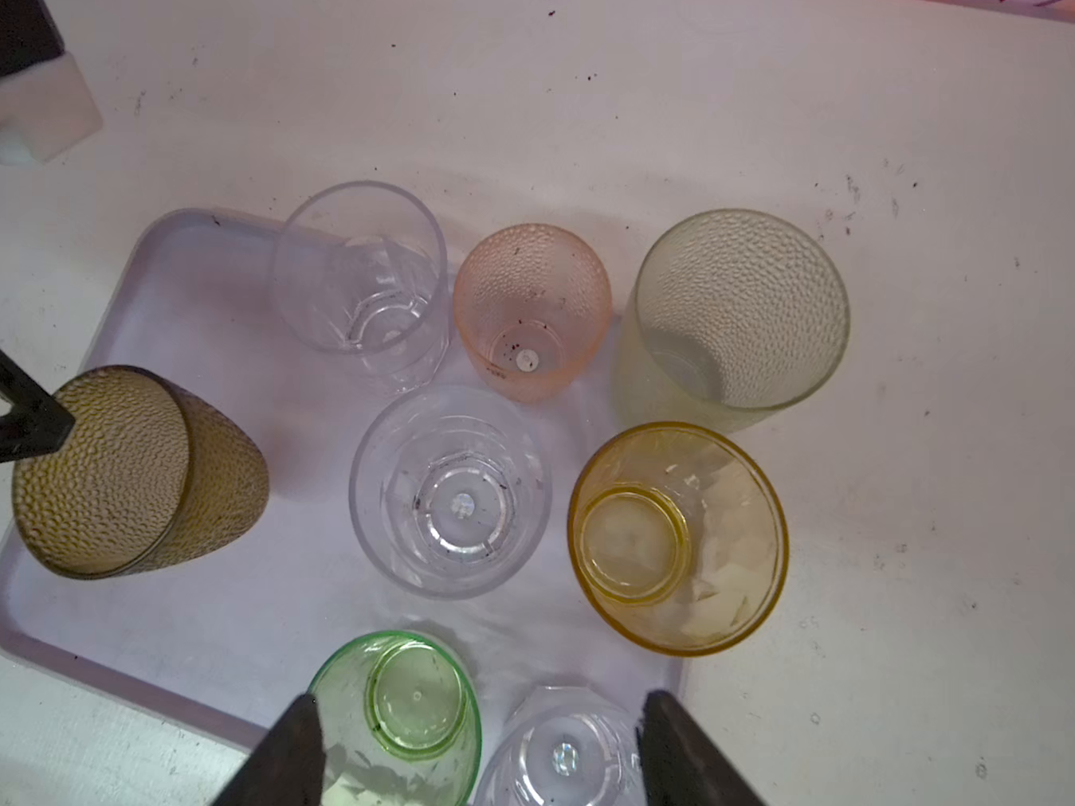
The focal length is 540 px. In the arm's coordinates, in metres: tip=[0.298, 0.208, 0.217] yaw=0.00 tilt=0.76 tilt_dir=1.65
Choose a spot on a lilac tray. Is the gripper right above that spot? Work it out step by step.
Lilac tray: at (203, 639)
Spot straight below the gripper: (496, 633)
Offset right in the image ≈ -0.161 m
Offset up in the image ≈ -0.002 m
Image right, in the arm's axes = (cos(yaw), sin(yaw)) = (cos(0.00), sin(0.00)) = (1.000, 0.000)
Image up, in the arm's axes = (-sin(yaw), cos(yaw)) = (0.000, 1.000)
Move = offset right * image right + offset up * image up = -0.161 * (1.000, 0.000) + (-0.002) * (0.000, 1.000) = (-0.161, -0.002) m
Goal = tip + move = (0.298, 0.208) + (-0.161, -0.002) = (0.137, 0.206) m
Length of the move = sqrt((-0.161)^2 + (-0.002)^2) = 0.161 m
Lined up (within 0.02 m)? 0.161 >= 0.02, so no
